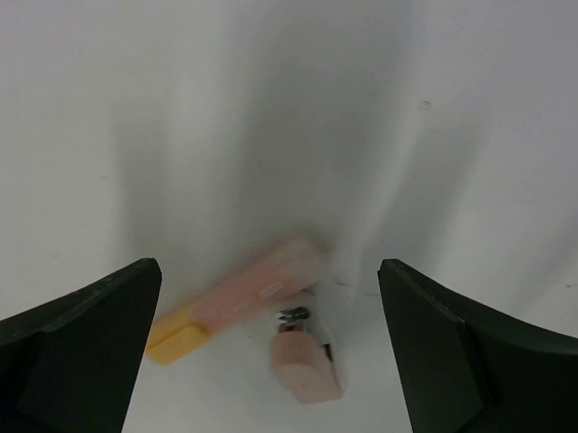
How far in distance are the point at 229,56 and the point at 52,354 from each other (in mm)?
103

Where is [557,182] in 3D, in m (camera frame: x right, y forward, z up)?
(0.107, 0.159, 0.013)

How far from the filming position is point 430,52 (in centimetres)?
13.2

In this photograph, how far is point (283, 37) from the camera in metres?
0.13

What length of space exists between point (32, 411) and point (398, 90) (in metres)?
0.14

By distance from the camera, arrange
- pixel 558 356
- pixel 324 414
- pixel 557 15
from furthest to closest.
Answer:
pixel 324 414
pixel 557 15
pixel 558 356

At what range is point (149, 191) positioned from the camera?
168mm

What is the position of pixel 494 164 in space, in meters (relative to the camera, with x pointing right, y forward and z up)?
(0.080, 0.155, 0.020)

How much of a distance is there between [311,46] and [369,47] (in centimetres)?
1.9

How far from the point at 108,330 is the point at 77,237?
9.5cm

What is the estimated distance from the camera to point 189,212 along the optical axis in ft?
0.57

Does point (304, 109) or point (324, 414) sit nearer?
point (304, 109)

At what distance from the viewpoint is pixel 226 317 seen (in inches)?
7.57

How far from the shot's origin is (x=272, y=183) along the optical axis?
0.538 feet

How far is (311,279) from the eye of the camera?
0.18 metres

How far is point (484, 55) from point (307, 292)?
0.413ft

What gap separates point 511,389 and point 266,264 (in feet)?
0.42

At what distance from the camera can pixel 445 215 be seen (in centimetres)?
17.0

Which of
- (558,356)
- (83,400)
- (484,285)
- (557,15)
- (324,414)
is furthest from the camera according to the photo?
(324,414)

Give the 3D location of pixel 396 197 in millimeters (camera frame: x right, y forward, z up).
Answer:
(44, 165, 8)

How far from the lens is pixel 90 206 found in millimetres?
174

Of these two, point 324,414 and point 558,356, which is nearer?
point 558,356

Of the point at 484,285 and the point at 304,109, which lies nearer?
the point at 304,109
